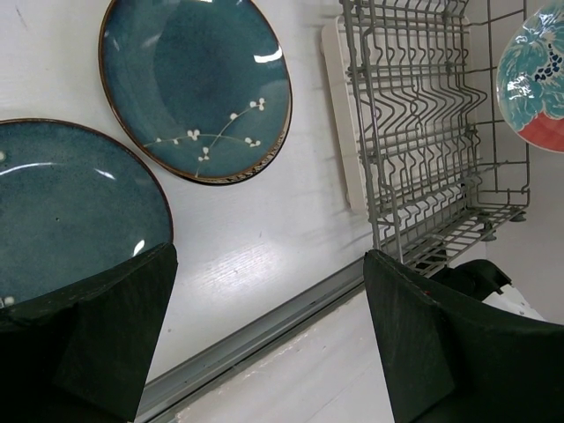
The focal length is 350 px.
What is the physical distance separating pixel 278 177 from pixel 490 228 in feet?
1.37

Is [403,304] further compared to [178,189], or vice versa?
[178,189]

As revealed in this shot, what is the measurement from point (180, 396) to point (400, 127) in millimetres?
496

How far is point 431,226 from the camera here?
2.210 ft

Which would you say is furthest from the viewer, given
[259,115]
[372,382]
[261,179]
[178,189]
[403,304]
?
[372,382]

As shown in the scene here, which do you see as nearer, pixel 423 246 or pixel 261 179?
pixel 261 179

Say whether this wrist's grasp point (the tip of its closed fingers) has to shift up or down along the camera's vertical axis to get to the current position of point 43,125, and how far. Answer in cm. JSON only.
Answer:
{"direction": "up", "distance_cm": 9.2}

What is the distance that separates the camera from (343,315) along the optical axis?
1.848ft

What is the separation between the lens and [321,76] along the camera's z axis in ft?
1.66

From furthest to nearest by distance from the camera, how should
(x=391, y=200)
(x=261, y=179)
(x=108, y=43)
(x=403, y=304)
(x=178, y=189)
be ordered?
(x=391, y=200) > (x=261, y=179) > (x=178, y=189) > (x=108, y=43) > (x=403, y=304)

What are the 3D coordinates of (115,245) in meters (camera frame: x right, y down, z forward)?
(-0.166, 0.031, 0.345)

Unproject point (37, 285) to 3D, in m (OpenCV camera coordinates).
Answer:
(-0.220, 0.064, 0.308)

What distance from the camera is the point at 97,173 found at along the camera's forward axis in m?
0.33

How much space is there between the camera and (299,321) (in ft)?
1.71

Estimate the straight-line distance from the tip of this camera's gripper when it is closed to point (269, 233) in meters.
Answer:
0.32

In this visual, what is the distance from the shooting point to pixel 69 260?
322 millimetres

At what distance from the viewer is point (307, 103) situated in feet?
1.62

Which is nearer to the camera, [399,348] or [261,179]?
[399,348]

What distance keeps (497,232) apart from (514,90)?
445 millimetres

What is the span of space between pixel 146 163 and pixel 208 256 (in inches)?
5.09

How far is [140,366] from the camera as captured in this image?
0.375 ft

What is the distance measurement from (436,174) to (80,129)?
56.2 cm

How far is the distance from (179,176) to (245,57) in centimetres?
16.3

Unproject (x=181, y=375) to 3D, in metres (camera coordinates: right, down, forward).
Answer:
(-0.120, 0.193, 0.411)

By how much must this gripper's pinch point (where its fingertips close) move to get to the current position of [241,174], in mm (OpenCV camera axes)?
(-41, -62, 247)

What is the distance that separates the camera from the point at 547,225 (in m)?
0.74

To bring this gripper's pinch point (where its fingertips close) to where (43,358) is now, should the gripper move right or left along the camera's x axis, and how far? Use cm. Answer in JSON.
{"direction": "left", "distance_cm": 4.1}
